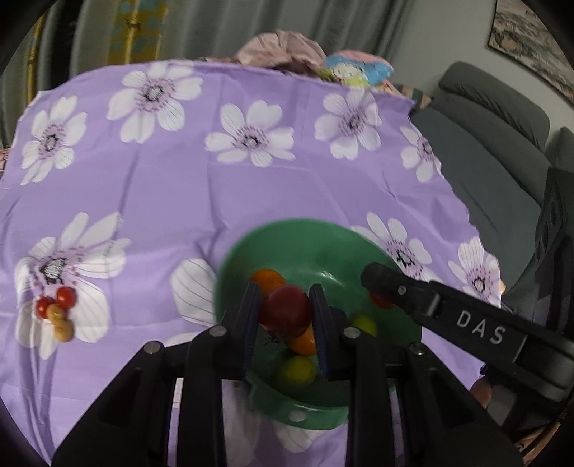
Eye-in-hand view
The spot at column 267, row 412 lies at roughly 4.4 in from the camera.
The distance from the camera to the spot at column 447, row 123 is 22.9 in.
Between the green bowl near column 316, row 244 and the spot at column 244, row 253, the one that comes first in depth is the spot at column 244, row 253.
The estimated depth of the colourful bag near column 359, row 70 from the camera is 19.8 in.
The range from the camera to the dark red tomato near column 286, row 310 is 4.3 in.
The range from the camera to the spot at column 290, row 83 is 18.8 in.
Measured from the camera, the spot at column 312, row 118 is 22.5 in away.
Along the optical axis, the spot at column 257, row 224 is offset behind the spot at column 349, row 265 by 2.3 in.
